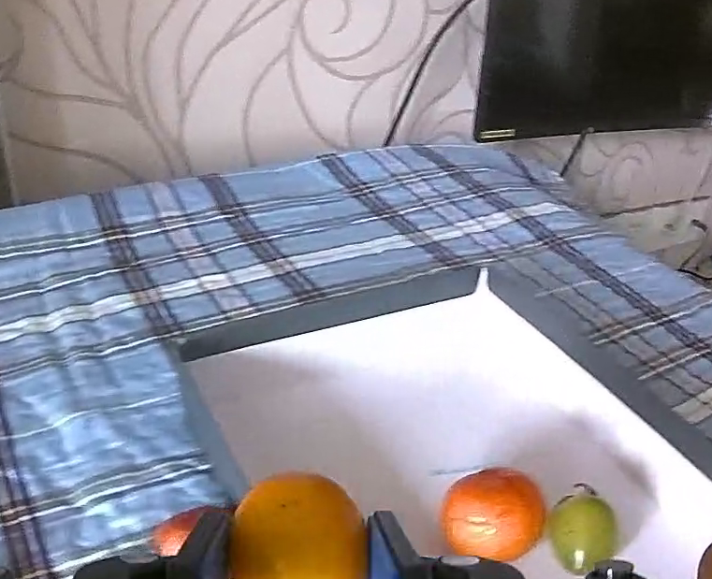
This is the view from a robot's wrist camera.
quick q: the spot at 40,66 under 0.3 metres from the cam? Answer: no
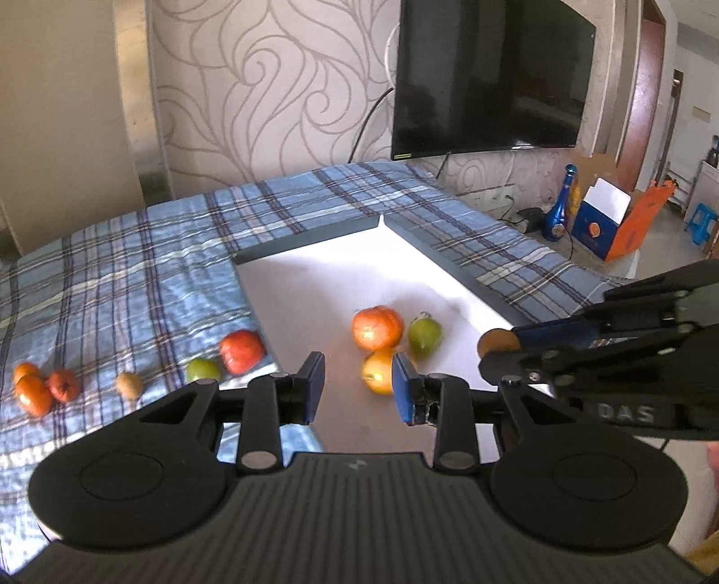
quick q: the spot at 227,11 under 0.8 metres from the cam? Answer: yes
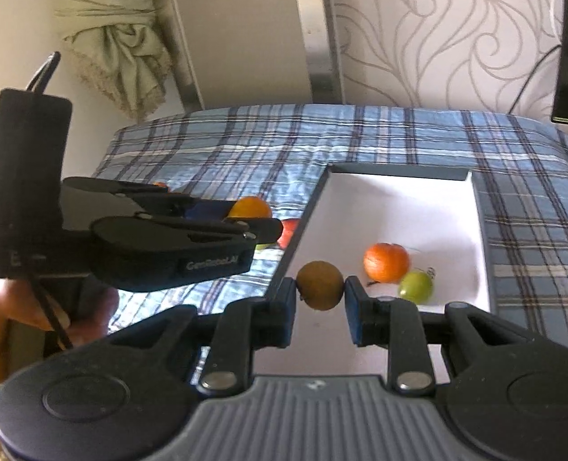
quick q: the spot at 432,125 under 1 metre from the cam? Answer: yes
